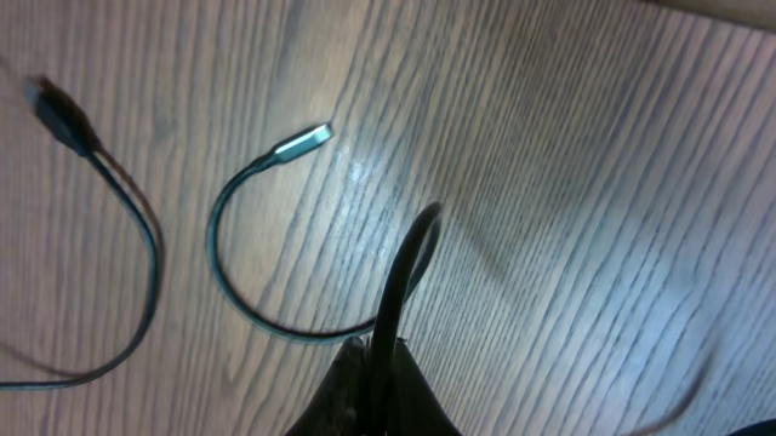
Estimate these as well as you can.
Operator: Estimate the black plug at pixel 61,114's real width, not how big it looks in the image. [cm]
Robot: Just about 2.0 cm.
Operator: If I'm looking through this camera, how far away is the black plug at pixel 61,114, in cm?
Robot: Maybe 20.9 cm.
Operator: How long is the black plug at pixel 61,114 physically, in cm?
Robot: About 4.9 cm, I think.
